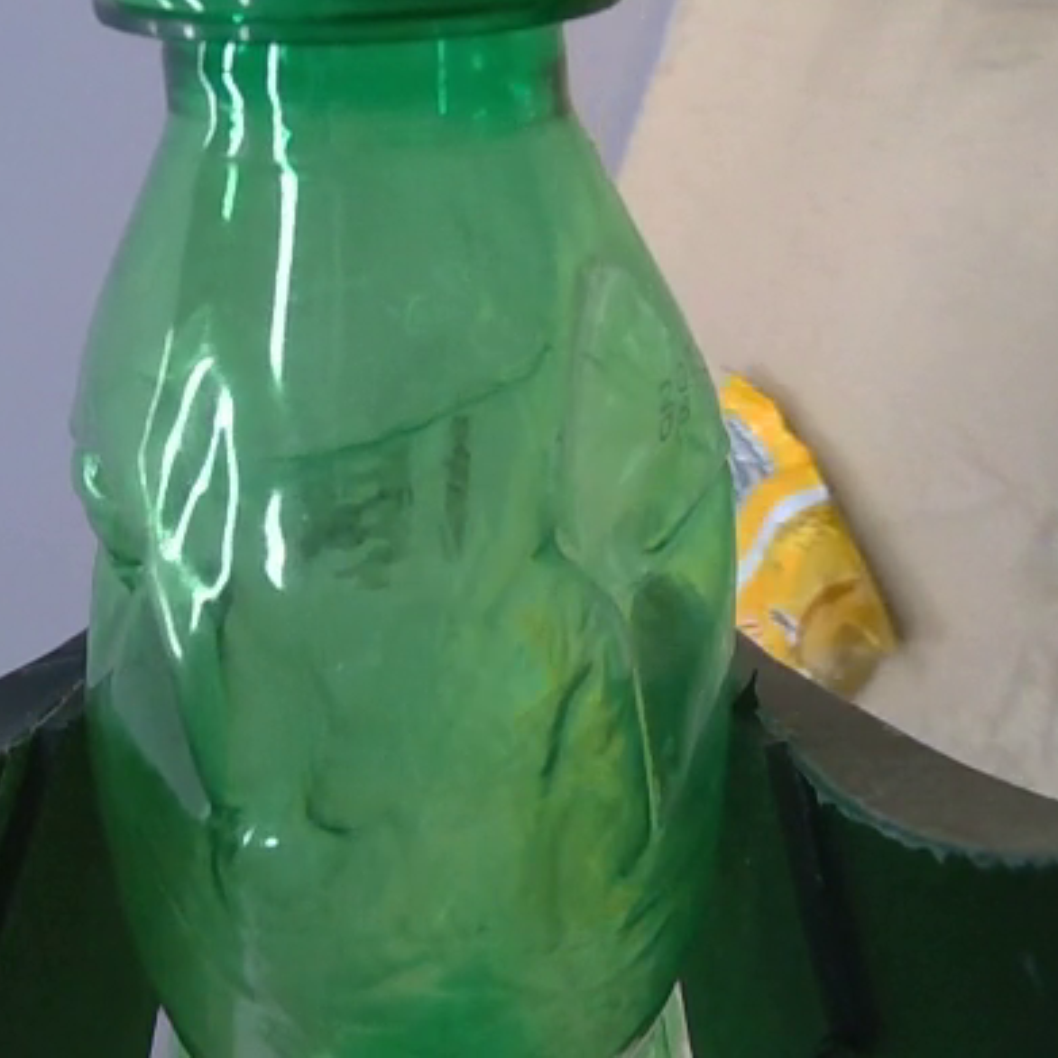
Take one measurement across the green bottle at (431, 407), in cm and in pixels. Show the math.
True size ≈ 5.0 cm
Endpoints: (77, 409), (715, 407)
Size in the image = √((715 - 77)² + (409 - 407)²) = 638 px
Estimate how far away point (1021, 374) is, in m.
0.406
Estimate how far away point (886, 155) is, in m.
0.490
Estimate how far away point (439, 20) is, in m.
0.066
